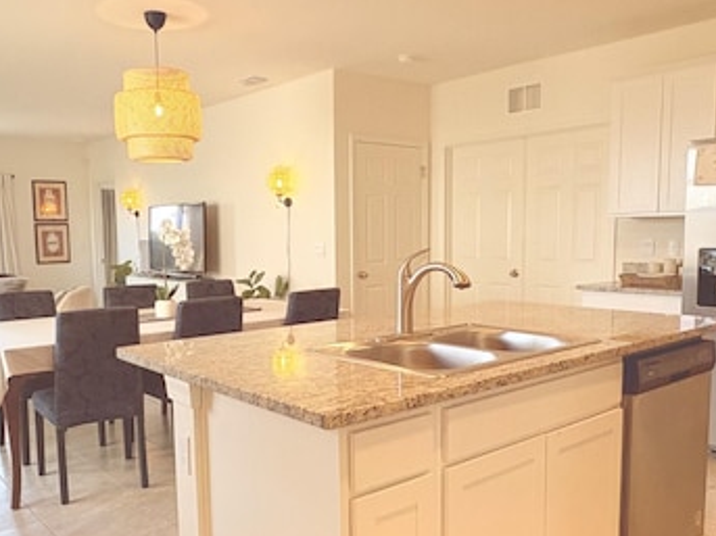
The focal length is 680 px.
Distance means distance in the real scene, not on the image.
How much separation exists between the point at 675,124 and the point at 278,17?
7.98ft

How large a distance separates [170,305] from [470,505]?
10.2ft

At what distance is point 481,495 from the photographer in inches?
67.9

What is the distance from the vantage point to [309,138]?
5.77 metres

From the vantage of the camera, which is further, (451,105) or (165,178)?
(165,178)

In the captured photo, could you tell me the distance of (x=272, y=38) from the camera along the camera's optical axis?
4.55 meters

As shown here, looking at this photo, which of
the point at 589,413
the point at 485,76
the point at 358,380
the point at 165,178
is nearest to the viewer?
the point at 358,380

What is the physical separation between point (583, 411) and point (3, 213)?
8.99 meters

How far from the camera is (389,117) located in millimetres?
5855

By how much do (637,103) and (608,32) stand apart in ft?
1.86

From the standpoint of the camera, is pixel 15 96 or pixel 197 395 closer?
pixel 197 395

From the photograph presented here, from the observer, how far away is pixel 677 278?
14.4ft

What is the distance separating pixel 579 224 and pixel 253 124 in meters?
3.09

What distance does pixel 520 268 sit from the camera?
5523mm

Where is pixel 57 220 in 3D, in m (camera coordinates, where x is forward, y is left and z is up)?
(9.59, 4.35, 0.68)

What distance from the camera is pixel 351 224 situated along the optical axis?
568cm

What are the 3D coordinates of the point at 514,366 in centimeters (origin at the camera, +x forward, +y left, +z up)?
(179, -40, -26)

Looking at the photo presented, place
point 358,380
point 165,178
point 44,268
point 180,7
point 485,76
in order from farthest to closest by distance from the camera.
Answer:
point 44,268 → point 165,178 → point 485,76 → point 180,7 → point 358,380

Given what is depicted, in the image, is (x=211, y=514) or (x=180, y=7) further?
(x=180, y=7)

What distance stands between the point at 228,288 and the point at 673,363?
3369mm

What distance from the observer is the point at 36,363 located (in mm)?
3172

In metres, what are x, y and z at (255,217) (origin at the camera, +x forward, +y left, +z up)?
(6.49, 0.99, 0.47)

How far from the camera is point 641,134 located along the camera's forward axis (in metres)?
4.36
